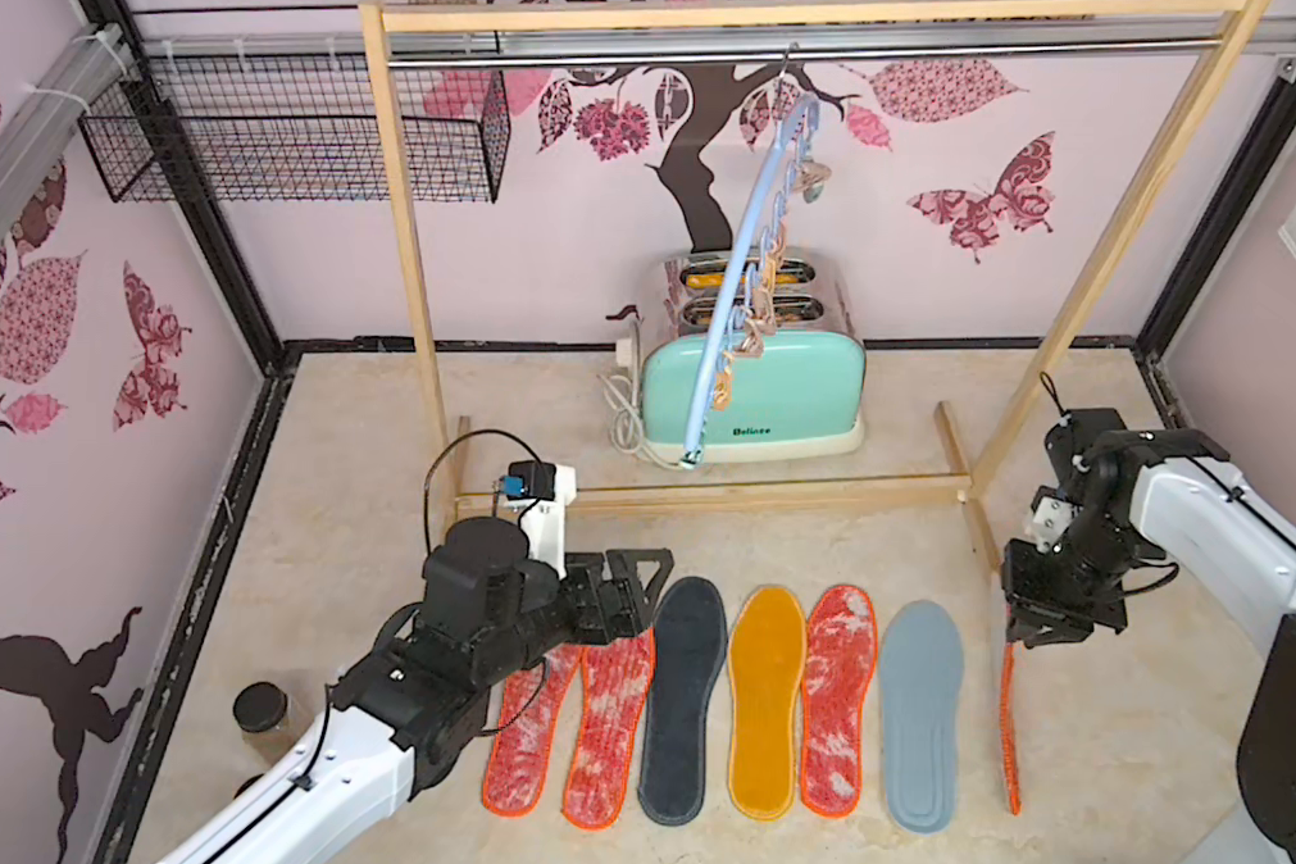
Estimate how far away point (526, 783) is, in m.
0.870
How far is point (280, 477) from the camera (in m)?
1.117
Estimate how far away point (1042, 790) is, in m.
0.871
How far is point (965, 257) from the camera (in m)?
1.190
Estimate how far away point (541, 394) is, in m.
1.212
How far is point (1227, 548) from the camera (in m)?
0.566
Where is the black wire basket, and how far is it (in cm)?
(264, 148), 107.6 cm
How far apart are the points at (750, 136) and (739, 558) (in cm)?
47.8
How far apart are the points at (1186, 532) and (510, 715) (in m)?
0.617
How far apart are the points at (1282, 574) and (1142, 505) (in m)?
0.126
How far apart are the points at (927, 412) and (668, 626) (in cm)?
44.4
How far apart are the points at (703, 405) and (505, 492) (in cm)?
17.0
